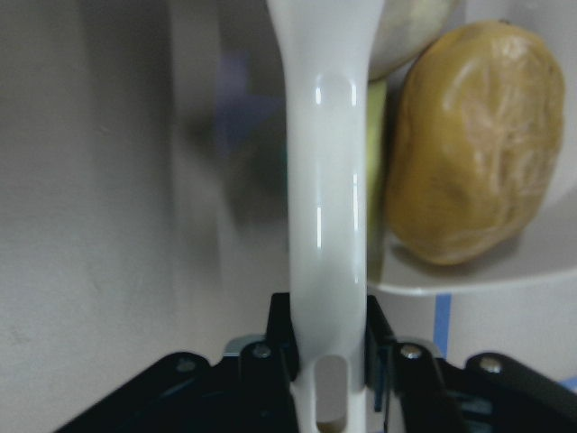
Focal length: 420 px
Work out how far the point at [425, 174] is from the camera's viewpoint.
15.5 centimetres
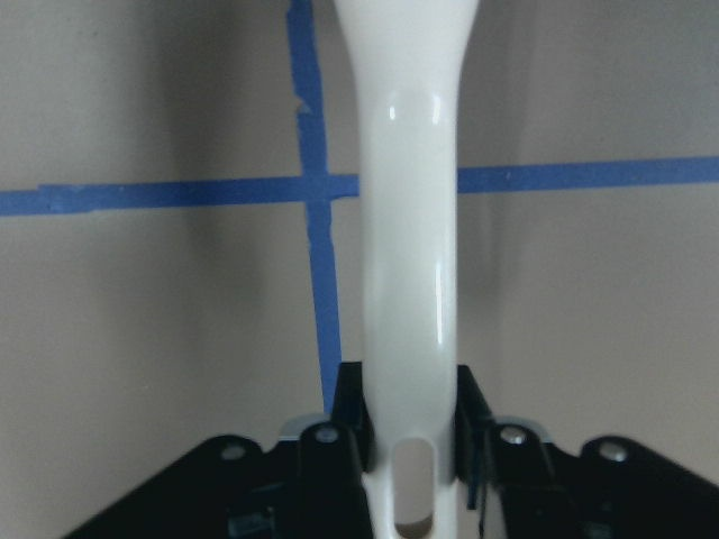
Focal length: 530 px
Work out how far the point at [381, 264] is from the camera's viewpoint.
12.6 centimetres
